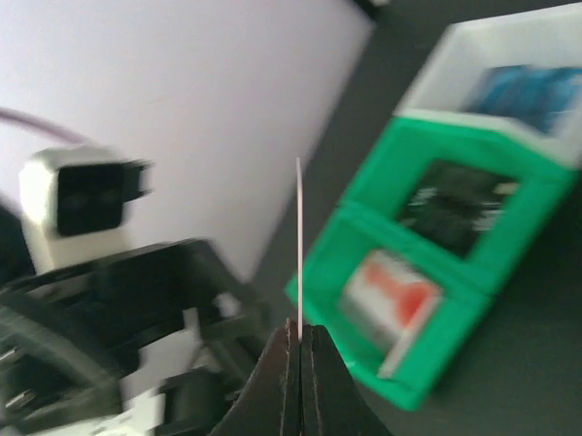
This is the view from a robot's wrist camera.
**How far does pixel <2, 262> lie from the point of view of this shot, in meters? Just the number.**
0.238

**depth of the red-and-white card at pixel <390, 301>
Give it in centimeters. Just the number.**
40.5

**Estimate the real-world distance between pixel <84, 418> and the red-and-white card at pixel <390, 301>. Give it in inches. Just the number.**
12.3

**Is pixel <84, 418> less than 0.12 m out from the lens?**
No.

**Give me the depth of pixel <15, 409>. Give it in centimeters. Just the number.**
16.4

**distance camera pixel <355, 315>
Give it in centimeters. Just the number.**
43.6

